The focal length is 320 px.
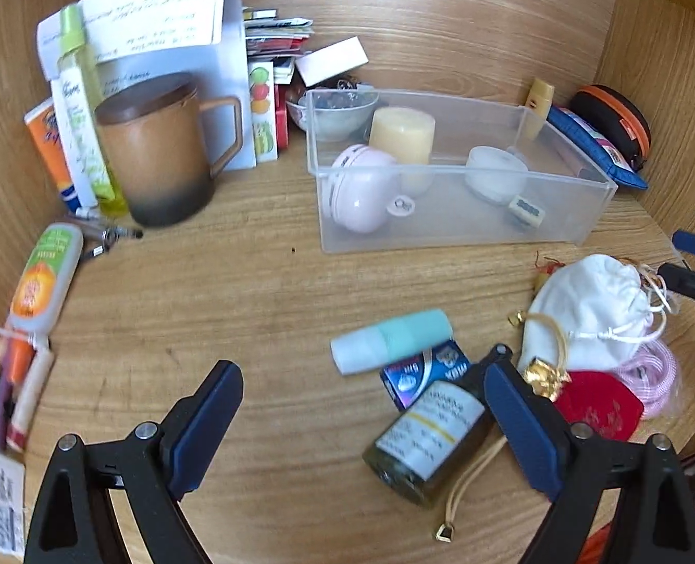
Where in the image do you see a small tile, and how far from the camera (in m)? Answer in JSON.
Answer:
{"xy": [525, 210], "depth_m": 0.217}

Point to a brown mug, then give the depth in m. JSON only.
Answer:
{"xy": [162, 148], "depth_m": 0.194}

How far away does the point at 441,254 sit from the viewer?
23.8 centimetres

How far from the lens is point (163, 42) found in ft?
0.513

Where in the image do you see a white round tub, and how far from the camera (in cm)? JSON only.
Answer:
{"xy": [495, 171], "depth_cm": 18.4}

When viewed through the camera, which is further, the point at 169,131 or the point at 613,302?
the point at 169,131

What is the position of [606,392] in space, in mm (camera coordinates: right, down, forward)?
(137, 61, 122)

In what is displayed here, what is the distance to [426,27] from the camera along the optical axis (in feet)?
1.007

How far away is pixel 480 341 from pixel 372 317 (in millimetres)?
72

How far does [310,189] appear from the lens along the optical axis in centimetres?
28.4

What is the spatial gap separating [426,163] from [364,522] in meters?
0.264

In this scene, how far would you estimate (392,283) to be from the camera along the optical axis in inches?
8.60

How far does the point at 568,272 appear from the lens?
0.570 feet

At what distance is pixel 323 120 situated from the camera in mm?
297

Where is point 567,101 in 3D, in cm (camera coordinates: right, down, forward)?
(38.0, -31.7, 39.4)

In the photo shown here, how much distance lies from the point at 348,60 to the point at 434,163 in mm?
148

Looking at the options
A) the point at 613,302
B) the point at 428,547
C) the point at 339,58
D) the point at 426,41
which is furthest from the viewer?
the point at 426,41

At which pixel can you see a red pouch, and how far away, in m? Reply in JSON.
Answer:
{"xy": [602, 411], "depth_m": 0.117}

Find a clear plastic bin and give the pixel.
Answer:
(448, 231)

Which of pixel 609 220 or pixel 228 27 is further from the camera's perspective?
pixel 609 220

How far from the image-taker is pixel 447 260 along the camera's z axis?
9.21 inches

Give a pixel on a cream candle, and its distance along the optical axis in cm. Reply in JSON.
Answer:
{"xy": [402, 135], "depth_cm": 23.1}

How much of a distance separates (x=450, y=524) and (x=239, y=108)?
1.034 ft
